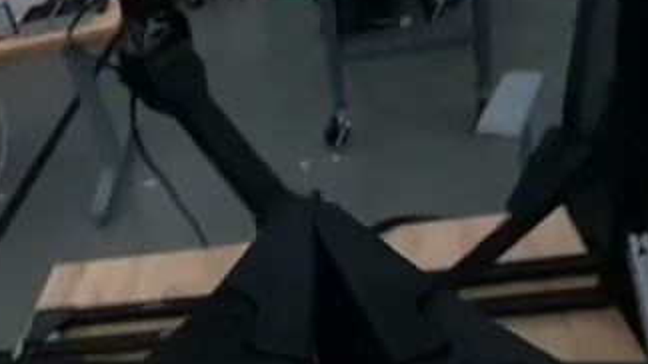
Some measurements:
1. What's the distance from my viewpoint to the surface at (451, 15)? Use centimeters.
343.7 cm
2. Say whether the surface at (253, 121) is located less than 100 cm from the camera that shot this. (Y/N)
N
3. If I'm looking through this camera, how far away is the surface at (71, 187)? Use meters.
2.820 m
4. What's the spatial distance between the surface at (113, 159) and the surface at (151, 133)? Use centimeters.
43.3 cm
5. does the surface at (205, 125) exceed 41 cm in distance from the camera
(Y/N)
Y
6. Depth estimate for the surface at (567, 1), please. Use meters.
3.609 m
